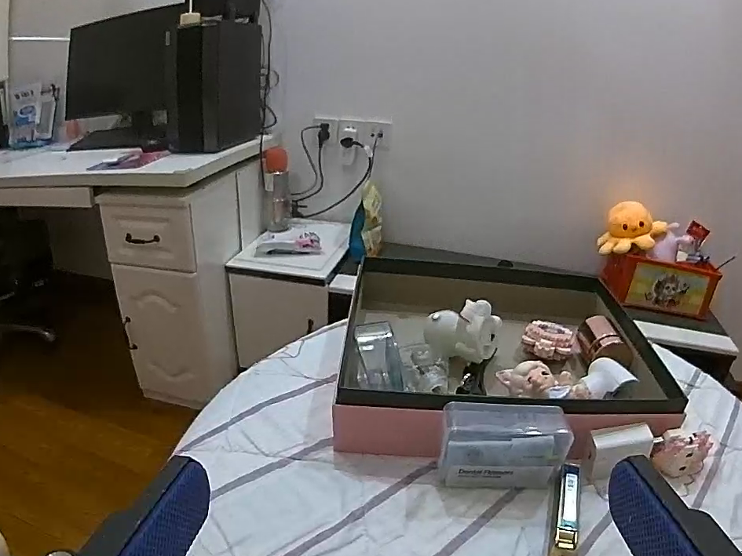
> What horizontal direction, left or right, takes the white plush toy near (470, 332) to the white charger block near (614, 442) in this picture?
right
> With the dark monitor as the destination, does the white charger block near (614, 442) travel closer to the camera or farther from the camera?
farther
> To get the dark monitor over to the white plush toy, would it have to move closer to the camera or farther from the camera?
closer
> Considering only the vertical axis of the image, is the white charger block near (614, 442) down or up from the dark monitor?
down
